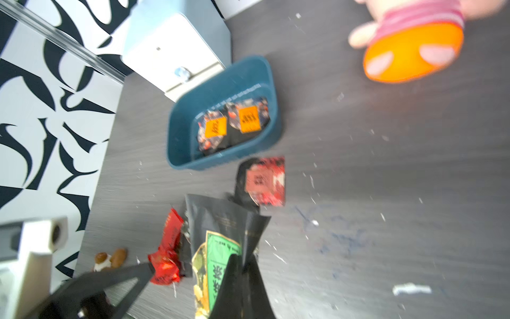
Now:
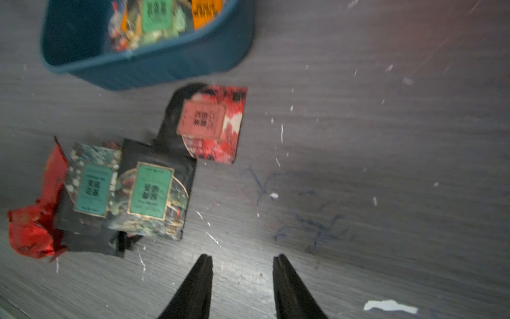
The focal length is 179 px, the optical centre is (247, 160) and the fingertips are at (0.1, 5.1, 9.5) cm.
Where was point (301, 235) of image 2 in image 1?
[338, 247]
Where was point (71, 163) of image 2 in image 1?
[185, 219]
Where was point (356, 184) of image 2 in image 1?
[367, 207]
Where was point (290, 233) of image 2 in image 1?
[330, 246]
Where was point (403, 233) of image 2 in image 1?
[407, 235]
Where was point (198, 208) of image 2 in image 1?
[266, 238]
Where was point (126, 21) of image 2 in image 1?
[207, 132]
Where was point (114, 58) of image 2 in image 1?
[212, 157]
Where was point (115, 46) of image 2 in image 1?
[203, 146]
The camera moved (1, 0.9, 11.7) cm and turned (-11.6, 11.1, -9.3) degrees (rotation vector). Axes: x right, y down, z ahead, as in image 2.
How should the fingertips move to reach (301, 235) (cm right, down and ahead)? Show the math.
Same point in image 1: (338, 247)
Lens distortion: small, but non-square pixels can throw off triangulation
Depth by eye ≈ 15.7 cm
Right of the camera ≈ 4.7 cm
Down from the camera ≈ 6.1 cm
From the fingertips = (right, down, depth) - fingertips = (4.7, 6.1, 15.7) - (0.1, 5.1, 9.5) = (4.6, 1.0, 6.2) cm
If I closed now, would that point be between the fingertips? no
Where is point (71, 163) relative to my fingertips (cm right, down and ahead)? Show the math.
Same point in image 1: (185, 219)
Lens distortion: small
Without the rotation = (185, 219) rotated by (11.6, -11.1, 9.3) degrees = (140, 170)
Shift in x = 140 - 71 = 69 px
Pixels from centre = 140 - 247 = -107 px
Depth = (focal length * move right - pixels from centre * move ahead) / shift = (179 * 1 - (-107) * 11.7) / 69 = (179 - (-1251.9)) / 69 = 1430.9 / 69 = 20.7 cm
Right of the camera ≈ -20.5 cm
Down from the camera ≈ 0.3 cm
From the fingertips = (right, down, depth) - fingertips = (-20.5, 0.3, 20.7) - (0.1, 5.1, 9.5) = (-20.6, -4.8, 11.2) cm
If I closed now, would that point be between the fingertips? no
